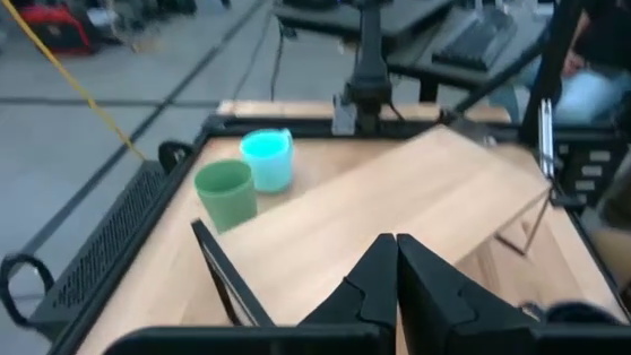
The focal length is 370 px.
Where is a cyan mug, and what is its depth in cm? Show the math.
Position in the image: (265, 146)
Opposite edges: (266, 129), (266, 191)
Apparent size = 191 - 129 = 62 px
Real size ≈ 11.5 cm
Depth = focal length · real size / apparent size = 370 · 11.5 / 62 = 68.6 cm
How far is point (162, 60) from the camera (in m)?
3.582
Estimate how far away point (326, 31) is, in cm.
112.3
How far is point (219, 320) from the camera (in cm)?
48.8
